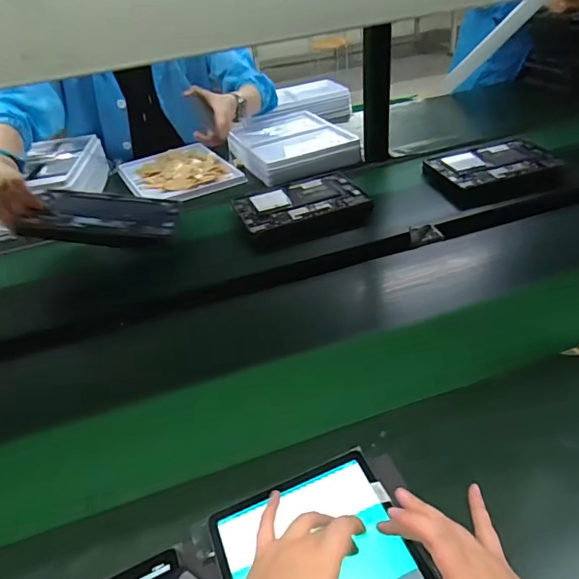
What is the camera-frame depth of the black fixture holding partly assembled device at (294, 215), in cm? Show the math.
Opposite edges: (242, 226), (366, 193)
Real size parallel to the image plane ~ 26.8 cm
Size in the image = sqrt((366 - 242)**2 + (226 - 193)**2) = 128 px
Focal length ~ 470 px
Depth = focal length * real size / size in the image = 470 * 26.8 / 128 = 98.4 cm
